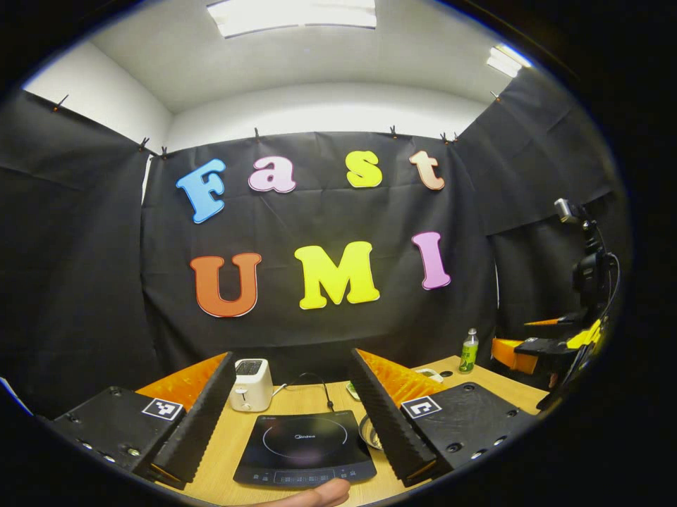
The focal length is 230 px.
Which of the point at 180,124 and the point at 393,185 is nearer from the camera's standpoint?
the point at 393,185

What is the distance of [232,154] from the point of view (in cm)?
105.0

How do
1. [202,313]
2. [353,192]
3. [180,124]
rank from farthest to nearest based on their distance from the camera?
[180,124] → [353,192] → [202,313]

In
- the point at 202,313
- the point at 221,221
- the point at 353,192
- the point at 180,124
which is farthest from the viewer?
the point at 180,124

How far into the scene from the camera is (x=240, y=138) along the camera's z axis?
1.13 metres

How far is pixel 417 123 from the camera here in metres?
2.03

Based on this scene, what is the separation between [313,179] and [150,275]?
98.2cm

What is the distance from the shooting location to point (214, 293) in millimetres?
850

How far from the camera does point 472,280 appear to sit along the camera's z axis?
1075 millimetres

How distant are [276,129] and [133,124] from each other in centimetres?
178.2

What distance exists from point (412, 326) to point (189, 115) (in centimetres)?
326.0

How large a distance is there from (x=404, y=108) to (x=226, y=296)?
2805 mm

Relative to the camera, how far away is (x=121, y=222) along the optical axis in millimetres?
670

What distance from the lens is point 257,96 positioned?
1946mm

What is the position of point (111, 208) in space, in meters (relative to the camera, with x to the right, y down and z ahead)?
(-1.008, -0.250, 0.610)

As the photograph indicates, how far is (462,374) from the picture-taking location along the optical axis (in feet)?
2.21

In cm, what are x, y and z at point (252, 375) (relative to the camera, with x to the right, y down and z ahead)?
(-25.1, 43.8, 57.0)

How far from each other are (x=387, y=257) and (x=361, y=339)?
44.2 cm

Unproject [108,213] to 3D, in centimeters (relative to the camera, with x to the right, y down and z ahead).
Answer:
(-100.2, -22.3, 59.2)

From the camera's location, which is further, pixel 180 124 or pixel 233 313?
pixel 180 124

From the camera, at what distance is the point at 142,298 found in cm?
72.6

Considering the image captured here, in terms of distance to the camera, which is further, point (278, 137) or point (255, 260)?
point (278, 137)

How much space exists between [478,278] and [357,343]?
2.523ft
